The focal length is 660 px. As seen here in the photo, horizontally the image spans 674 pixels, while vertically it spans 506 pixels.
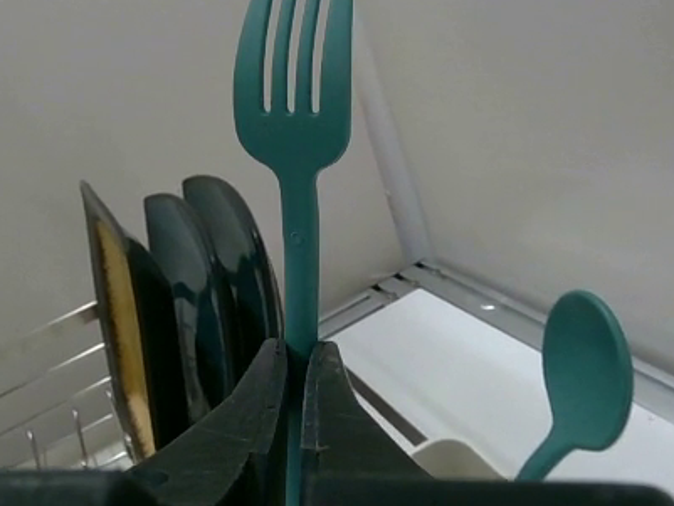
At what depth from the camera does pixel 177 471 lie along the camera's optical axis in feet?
0.249

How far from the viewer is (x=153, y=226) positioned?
17.46 inches

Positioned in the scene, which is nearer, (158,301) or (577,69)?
(158,301)

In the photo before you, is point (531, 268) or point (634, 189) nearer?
point (634, 189)

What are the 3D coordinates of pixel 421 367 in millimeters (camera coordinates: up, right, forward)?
(-97, 71, 559)

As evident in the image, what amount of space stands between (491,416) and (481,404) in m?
0.016

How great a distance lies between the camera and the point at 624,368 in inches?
6.32

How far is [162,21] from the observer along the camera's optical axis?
58.6cm

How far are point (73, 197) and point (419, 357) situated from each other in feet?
1.112

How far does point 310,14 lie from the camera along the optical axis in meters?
0.127

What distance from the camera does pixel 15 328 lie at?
0.594 metres

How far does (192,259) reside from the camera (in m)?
0.357

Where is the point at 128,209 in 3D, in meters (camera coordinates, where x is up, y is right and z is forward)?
(0.041, -0.195, 0.614)

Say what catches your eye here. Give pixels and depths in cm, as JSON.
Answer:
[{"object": "fork", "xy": [300, 94], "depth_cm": 12.6}]

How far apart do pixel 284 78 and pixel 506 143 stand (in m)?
0.456

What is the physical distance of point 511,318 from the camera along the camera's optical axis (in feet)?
1.964

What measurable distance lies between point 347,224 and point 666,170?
367 mm

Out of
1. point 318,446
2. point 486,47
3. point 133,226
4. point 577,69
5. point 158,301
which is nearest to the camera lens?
point 318,446
